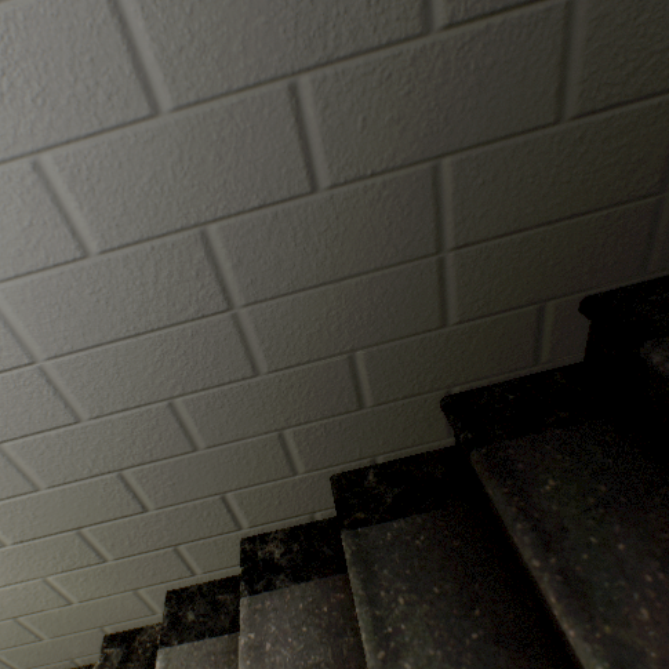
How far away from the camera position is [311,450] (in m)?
1.06

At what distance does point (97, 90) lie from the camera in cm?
62

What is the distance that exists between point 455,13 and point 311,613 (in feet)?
3.88

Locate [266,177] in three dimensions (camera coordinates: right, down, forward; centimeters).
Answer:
(-11, -25, 72)

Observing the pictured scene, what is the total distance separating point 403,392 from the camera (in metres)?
1.01

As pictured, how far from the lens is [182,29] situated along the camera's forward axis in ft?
1.98

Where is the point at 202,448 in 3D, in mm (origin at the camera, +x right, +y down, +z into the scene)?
(-314, 272, 1002)

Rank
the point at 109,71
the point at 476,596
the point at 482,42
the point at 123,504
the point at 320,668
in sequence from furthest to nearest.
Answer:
the point at 123,504 → the point at 320,668 → the point at 476,596 → the point at 482,42 → the point at 109,71

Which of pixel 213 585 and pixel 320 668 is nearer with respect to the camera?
pixel 320 668

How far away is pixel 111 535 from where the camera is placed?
3.65 feet

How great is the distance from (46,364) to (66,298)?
0.16 metres

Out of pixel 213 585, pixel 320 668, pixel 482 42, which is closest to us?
pixel 482 42

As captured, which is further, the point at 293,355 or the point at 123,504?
the point at 123,504

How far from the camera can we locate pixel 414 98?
70 cm

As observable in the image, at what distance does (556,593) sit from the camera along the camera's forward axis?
2.16 feet

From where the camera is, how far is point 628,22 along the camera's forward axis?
0.71m

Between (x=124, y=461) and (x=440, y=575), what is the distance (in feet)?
2.41

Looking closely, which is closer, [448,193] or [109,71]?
[109,71]

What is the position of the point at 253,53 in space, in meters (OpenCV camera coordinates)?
(-0.12, -0.39, 0.63)

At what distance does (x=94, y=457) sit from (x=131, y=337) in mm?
352

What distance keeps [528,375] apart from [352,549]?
0.56 metres

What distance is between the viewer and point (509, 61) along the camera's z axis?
27.7 inches

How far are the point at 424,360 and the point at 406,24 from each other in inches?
23.3
